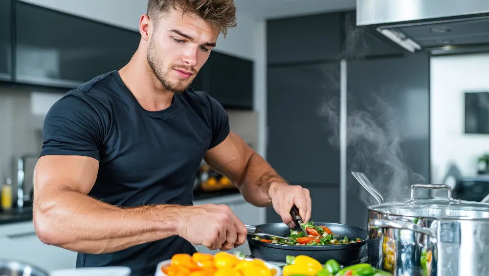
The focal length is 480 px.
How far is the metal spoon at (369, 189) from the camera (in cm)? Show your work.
Edge pixels: (355, 171), (382, 203)
True size across the line of sight ≈ 10.9 cm
Apparent size = sqrt((382 - 355)^2 + (203 - 171)^2) = 42 px
Distance = focal length * true size / apparent size = 480 * 10.9 / 42 = 124.6 cm
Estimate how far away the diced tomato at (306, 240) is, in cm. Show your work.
Edge pixels: (295, 241), (315, 238)
True size across the line of sight ≈ 4.8 cm
Apparent size = sqrt((315 - 295)^2 + (241 - 238)^2) = 20 px
Distance = focal length * true size / apparent size = 480 * 4.8 / 20 = 115.2 cm
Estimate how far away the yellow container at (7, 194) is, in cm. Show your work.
Edge pixels: (6, 178), (6, 210)
True size across the line of sight ≈ 19.0 cm
Apparent size = 210 - 178 = 32 px
Distance = focal length * true size / apparent size = 480 * 19.0 / 32 = 285.0 cm
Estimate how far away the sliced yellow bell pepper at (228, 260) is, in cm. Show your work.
Edge pixels: (214, 262), (240, 260)
True size across the line of sight ≈ 4.6 cm
Apparent size = sqrt((240 - 214)^2 + (262 - 260)^2) = 26 px
Distance = focal length * true size / apparent size = 480 * 4.6 / 26 = 84.9 cm
